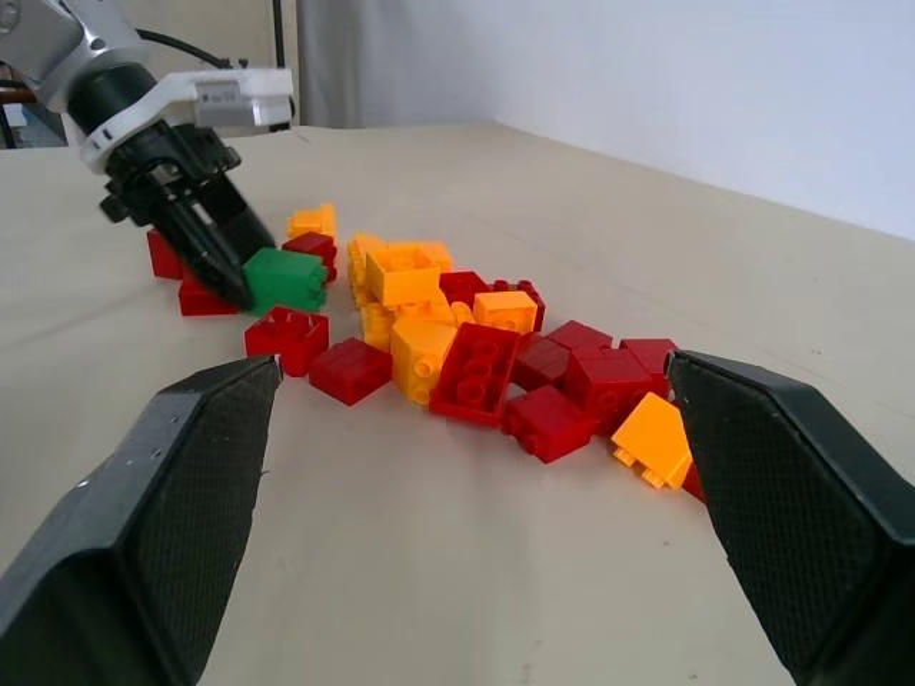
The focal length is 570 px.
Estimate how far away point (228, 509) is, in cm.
7.8
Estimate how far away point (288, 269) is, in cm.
31.8
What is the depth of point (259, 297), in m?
0.32
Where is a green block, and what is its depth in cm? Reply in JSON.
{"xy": [283, 277], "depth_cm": 31.4}
